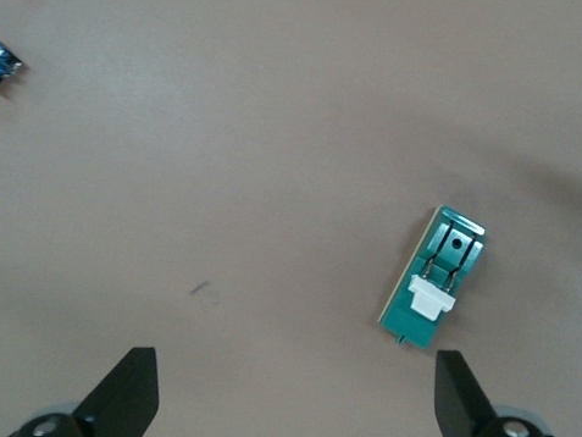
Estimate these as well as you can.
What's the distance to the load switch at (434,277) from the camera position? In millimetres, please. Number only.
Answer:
398
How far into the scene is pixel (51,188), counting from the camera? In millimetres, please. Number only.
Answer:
467
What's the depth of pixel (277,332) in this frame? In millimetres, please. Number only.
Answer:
436
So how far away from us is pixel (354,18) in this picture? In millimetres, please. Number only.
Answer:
459
